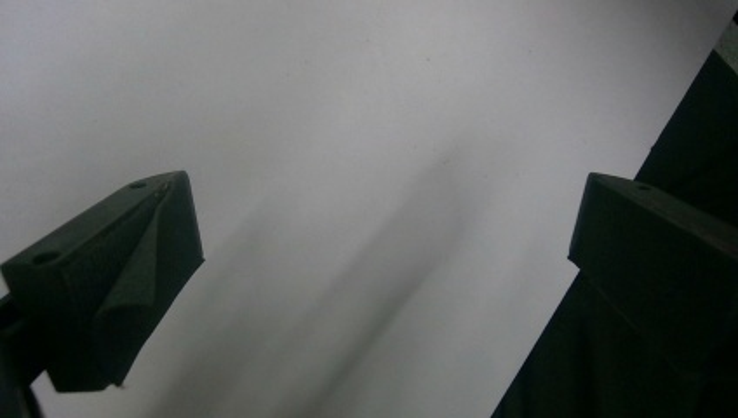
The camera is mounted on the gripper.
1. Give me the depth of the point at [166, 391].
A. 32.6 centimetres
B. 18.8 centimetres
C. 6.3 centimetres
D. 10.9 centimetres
D
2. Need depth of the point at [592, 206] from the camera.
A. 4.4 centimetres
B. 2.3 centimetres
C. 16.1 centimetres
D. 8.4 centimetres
D
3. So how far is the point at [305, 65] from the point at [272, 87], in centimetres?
1.4 centimetres
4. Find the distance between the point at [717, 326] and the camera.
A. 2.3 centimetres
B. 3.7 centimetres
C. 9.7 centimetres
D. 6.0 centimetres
D
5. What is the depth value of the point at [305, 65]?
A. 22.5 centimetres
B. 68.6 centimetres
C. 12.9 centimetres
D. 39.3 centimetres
C
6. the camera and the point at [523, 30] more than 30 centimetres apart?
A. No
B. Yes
A
